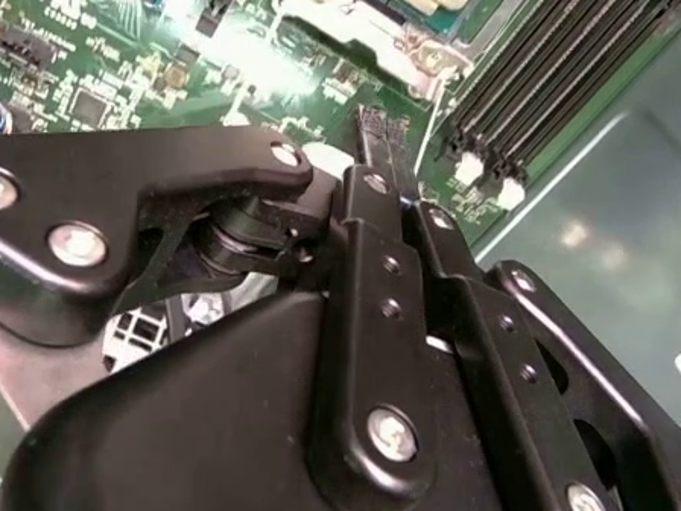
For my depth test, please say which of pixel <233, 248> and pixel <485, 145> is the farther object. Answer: pixel <485, 145>
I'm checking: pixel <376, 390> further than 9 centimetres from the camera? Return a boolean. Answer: false
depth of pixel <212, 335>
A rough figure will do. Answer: 8 centimetres
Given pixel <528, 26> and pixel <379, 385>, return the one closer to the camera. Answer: pixel <379, 385>
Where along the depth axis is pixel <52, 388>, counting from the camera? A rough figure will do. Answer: 7 centimetres
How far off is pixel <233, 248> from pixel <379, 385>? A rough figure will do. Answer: 5 centimetres
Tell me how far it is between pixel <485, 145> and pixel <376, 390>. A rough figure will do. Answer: 17 centimetres
